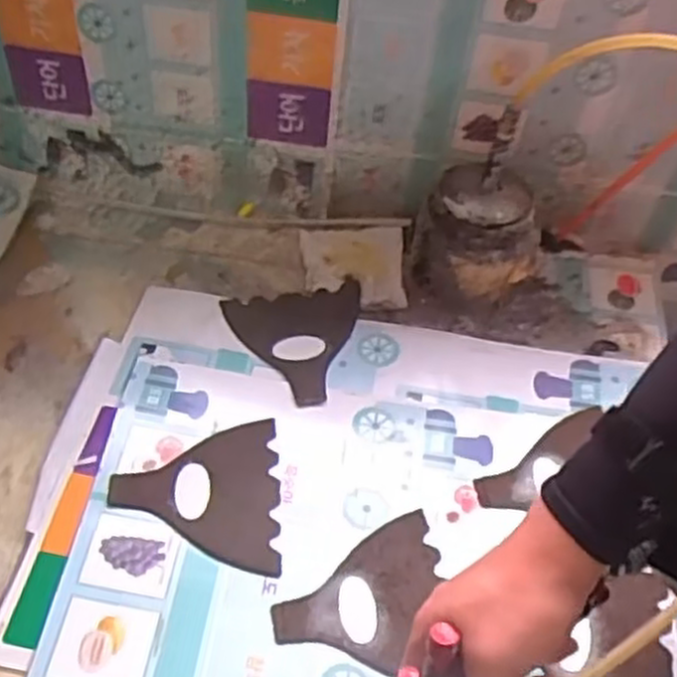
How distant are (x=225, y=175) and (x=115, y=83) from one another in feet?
0.463

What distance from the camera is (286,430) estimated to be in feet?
2.245

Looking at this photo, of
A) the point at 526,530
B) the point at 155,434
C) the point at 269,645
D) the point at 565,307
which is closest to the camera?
the point at 526,530

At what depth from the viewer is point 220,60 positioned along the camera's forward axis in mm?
729

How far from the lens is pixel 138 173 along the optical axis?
0.825 meters

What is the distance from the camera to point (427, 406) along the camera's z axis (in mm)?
716

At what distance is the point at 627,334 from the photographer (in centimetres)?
78.4

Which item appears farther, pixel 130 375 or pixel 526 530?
pixel 130 375

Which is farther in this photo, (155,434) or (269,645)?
(155,434)

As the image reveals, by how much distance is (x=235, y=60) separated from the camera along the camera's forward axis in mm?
727

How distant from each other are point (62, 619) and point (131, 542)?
74 mm

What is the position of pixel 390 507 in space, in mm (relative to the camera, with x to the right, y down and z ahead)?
(42, 138, 651)

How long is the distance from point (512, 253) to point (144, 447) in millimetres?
369

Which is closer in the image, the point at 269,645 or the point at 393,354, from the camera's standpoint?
the point at 269,645

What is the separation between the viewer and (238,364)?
28.46 inches

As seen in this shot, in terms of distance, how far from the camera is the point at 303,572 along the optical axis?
607 millimetres

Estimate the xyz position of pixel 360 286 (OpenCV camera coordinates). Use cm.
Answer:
(2.1, -5.1, 78.6)

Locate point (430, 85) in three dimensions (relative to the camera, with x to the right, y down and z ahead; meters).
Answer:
(0.086, -0.235, 0.737)

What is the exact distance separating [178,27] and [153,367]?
0.309 m

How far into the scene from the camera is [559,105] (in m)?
0.739

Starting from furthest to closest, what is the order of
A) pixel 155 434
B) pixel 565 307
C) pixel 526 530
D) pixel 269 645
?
pixel 565 307, pixel 155 434, pixel 269 645, pixel 526 530

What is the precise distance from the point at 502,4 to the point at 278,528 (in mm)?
472

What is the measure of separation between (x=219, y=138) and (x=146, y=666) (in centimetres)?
50.2
